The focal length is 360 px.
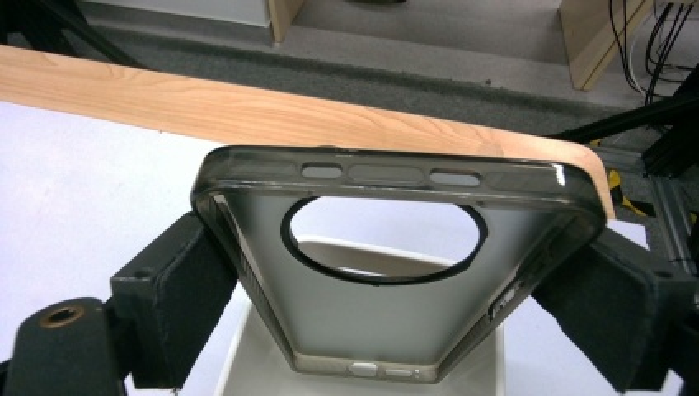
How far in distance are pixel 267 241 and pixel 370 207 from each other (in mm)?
202

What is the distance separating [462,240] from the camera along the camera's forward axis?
262 millimetres

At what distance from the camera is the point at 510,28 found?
5.125ft

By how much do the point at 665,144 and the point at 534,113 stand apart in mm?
382

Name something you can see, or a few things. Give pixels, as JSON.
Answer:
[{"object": "smoky clear phone case", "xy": [388, 264]}]

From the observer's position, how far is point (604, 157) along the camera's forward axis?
1176mm

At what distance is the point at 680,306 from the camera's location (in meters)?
0.060

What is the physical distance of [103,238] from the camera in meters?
0.258

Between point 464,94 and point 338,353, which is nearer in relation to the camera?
point 338,353

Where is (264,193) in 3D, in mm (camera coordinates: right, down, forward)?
(-15, -1, 64)

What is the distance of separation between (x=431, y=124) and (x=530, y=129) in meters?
1.055

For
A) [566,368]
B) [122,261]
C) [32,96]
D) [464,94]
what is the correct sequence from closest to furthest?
[566,368] → [122,261] → [32,96] → [464,94]

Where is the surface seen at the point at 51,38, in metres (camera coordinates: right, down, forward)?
(-1.052, -0.563, 1.262)

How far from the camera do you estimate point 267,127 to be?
352 mm

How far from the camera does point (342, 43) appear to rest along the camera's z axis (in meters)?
1.487

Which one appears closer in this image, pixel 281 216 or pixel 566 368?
pixel 281 216

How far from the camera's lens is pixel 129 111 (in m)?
0.363

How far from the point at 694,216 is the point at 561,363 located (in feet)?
3.980
